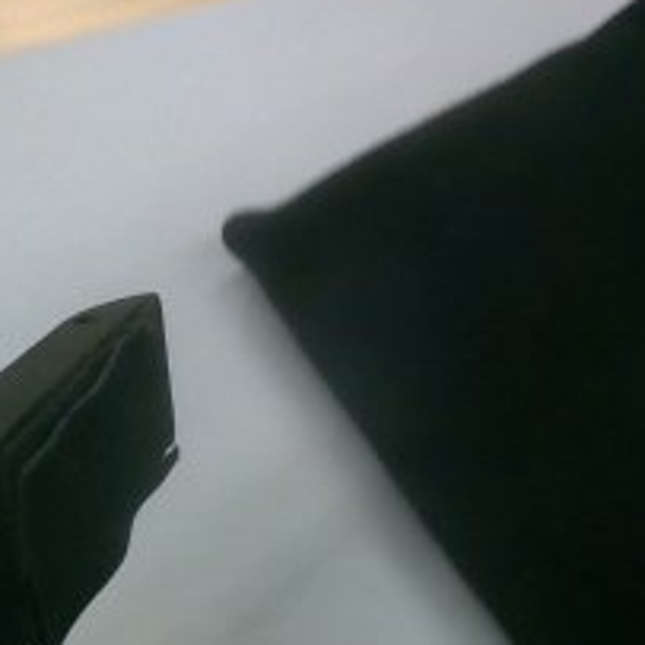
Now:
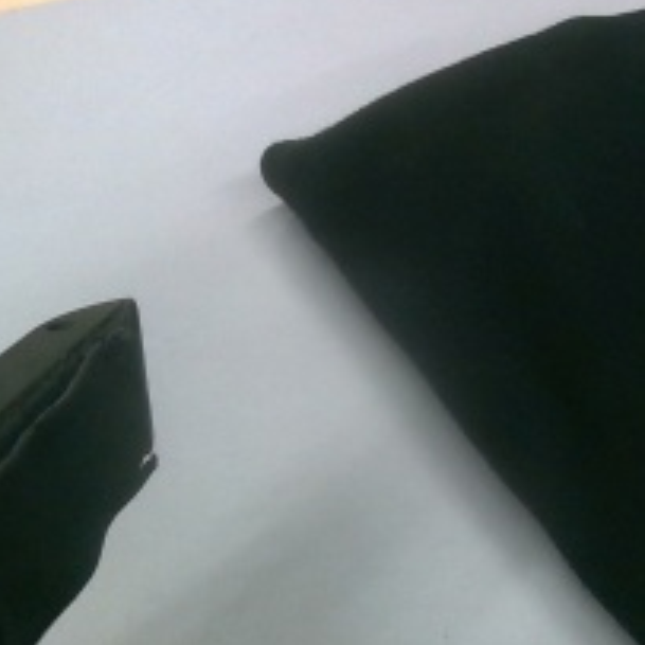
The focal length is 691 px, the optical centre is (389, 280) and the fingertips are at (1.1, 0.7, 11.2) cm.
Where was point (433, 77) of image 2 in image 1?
[401, 132]
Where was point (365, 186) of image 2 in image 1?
[323, 254]
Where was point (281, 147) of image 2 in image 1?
[240, 214]
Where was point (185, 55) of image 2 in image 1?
[155, 106]
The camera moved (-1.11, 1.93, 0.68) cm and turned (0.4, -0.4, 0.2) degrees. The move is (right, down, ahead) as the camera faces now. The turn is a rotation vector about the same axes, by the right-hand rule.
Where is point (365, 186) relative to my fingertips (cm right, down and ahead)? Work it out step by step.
Same point in image 1: (323, 254)
Lens distortion: small
Corrected for the turn = (323, 254) rotated by (-0.4, 0.4, -0.2) degrees = (328, 259)
Parallax in y = 259 − 186 = 73 px
Pixels from centre = 259 − 280 = -21 px
Depth = (focal length × move down − pixels from centre × move ahead) / parallax = (691 × 1.93 − (-21) × 0.68) / 73 = (1333.63 − (-14.28)) / 73 = 1347.91 / 73 = 18.5 cm
Right of the camera = (x − centre x) × depth / focal length = (365 − 389) × 18.5 / 691 = -0.6 cm
Down from the camera = (y − centre y) × depth / focal length = (186 − 280) × 18.5 / 691 = -2.5 cm
From the fingertips = (right, down, depth) − fingertips = (-0.6, -2.5, 18.5) − (1.1, 0.7, 11.2) = (-1.7, -3.2, 7.3) cm
Is that point where the fingertips would close? no
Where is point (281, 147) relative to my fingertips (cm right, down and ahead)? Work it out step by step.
Same point in image 1: (240, 214)
Lens distortion: small
Corrected for the turn = (240, 214) rotated by (-0.4, 0.4, -0.2) degrees = (245, 219)
Parallax in y = 219 − 147 = 72 px
Pixels from centre = 219 − 280 = -61 px
Depth = (focal length × move down − pixels from centre × move ahead) / parallax = (691 × 1.93 − (-61) × 0.68) / 72 = (1333.63 − (-41.48)) / 72 = 1375.11 / 72 = 19.1 cm
Right of the camera = (x − centre x) × depth / focal length = (281 − 389) × 19.1 / 691 = -3.0 cm
Down from the camera = (y − centre y) × depth / focal length = (147 − 280) × 19.1 / 691 = -3.7 cm
From the fingertips = (right, down, depth) − fingertips = (-3.0, -3.7, 19.1) − (1.1, 0.7, 11.2) = (-4.1, -4.4, 7.9) cm
Is that point where the fingertips would close? no
